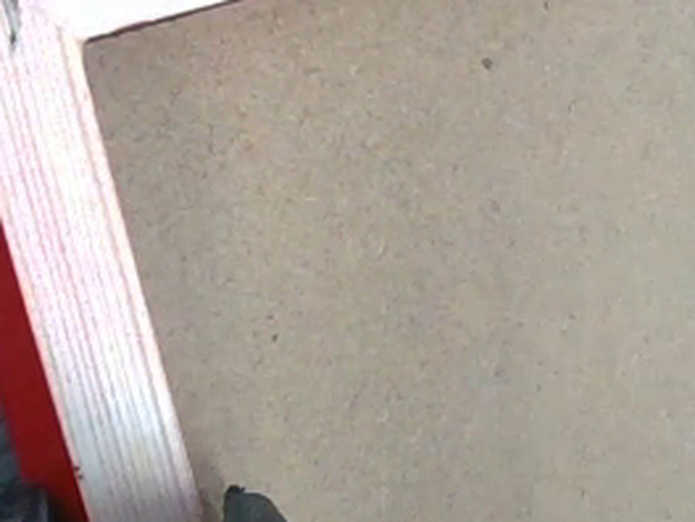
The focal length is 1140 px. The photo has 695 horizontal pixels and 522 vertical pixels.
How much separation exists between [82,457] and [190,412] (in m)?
0.018

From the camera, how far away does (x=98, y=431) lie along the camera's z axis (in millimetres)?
137

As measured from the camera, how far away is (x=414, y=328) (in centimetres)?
17.2

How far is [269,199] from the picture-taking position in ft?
0.510

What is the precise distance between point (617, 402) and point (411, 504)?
0.046 meters

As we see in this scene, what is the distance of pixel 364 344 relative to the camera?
16.6 cm

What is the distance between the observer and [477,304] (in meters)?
0.179

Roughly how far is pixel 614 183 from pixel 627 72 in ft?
0.058

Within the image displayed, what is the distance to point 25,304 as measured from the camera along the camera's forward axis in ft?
0.429

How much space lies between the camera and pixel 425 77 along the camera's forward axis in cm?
17.1

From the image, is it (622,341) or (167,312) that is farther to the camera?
(622,341)

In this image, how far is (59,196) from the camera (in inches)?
5.22

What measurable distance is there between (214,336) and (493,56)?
0.204ft

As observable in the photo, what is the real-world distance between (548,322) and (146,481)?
76mm

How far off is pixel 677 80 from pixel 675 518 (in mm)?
75

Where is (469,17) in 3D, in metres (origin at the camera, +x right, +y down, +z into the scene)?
(0.017, -0.035, 0.176)

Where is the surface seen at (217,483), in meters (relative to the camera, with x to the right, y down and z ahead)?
(-0.018, 0.030, 0.152)

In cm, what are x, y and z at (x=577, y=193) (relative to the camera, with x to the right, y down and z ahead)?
(3.5, -1.0, 19.1)

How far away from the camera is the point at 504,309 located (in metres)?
0.182
